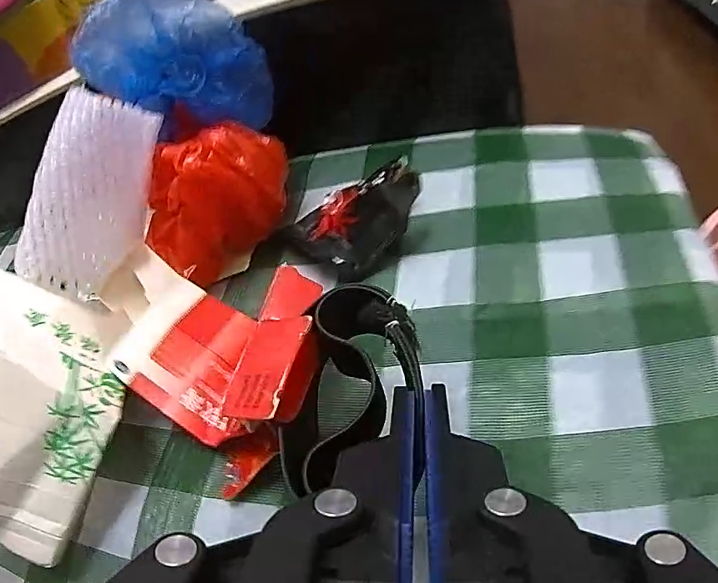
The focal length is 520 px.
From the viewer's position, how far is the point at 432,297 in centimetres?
20.4

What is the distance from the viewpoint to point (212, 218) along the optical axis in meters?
0.223

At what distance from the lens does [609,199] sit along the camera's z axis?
20.9 centimetres

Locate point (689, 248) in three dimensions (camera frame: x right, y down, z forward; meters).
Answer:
(0.133, -0.017, 0.177)

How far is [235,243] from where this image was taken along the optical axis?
0.237m

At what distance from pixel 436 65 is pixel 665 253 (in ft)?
0.500

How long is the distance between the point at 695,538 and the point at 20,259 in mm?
270

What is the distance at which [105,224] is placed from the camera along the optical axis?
0.201m

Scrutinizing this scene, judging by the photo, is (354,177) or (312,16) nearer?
(312,16)

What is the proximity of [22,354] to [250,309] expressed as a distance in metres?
0.105

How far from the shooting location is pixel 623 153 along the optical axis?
0.231 metres

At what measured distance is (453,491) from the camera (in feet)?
0.275

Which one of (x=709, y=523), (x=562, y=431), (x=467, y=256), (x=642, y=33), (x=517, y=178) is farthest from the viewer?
(x=642, y=33)

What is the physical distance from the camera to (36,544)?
0.522 feet

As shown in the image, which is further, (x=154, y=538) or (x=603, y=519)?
(x=154, y=538)

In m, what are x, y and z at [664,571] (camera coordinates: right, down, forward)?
(0.042, 0.041, 0.055)

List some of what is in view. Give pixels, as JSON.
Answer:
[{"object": "torn red carton", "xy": [235, 375]}, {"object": "black strap", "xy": [335, 384]}]

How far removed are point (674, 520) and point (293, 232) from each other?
0.206 meters
